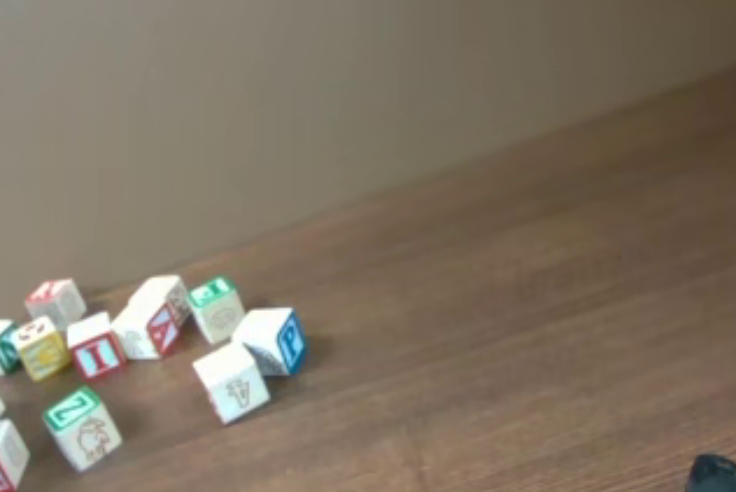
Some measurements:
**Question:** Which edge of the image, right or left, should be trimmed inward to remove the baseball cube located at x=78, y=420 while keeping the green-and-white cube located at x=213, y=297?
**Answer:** left

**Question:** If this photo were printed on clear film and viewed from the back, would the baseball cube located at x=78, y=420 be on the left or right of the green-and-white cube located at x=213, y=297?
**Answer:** right

